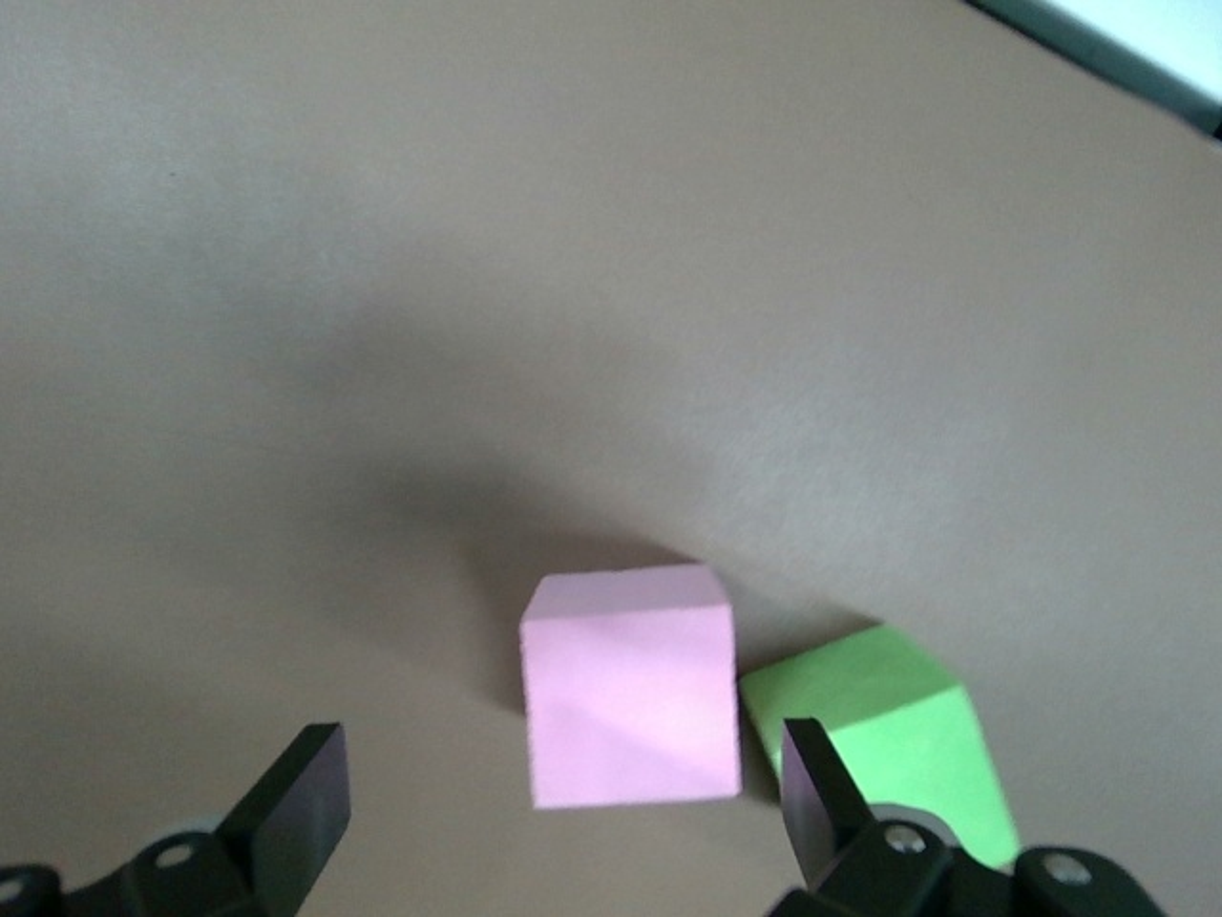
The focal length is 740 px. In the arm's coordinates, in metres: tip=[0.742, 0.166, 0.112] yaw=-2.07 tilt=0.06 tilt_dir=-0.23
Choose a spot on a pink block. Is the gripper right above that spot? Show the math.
Pink block: pixel (631, 648)
Where the gripper would land: (580, 652)
Error right in the image ≈ 0.015 m
Error up in the image ≈ 0.001 m
Image right, in the arm's axes = (cos(yaw), sin(yaw)) = (cos(-2.07), sin(-2.07)) = (-0.479, -0.878)
Image up, in the arm's axes = (-sin(yaw), cos(yaw)) = (0.878, -0.479)
Move = error right · image right + error up · image up = 0.015 · (-0.479, -0.878) + 0.001 · (0.878, -0.479) = (-0.006, -0.014) m
New position = tip + move = (0.742, 0.166) + (-0.006, -0.014) = (0.736, 0.152) m
Distance to move = √((-0.006)² + (-0.014)²) = 0.015 m
Lined up (within 0.02 m)? 0.015 < 0.02, so yes
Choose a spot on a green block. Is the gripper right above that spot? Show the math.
Green block: pixel (902, 725)
Where the gripper would land: (580, 652)
Error right in the image ≈ 0.097 m
Error up in the image ≈ -0.025 m
Image right, in the arm's axes = (cos(yaw), sin(yaw)) = (cos(-2.07), sin(-2.07)) = (-0.479, -0.878)
Image up, in the arm's axes = (-sin(yaw), cos(yaw)) = (0.878, -0.479)
Move = error right · image right + error up · image up = 0.097 · (-0.479, -0.878) + (-0.025) · (0.878, -0.479) = (-0.068, -0.073) m
New position = tip + move = (0.742, 0.166) + (-0.068, -0.073) = (0.674, 0.093) m
Distance to move = √((-0.068)² + (-0.073)²) = 0.100 m
Lined up (within 0.02 m)? 0.100 ≥ 0.02, so no
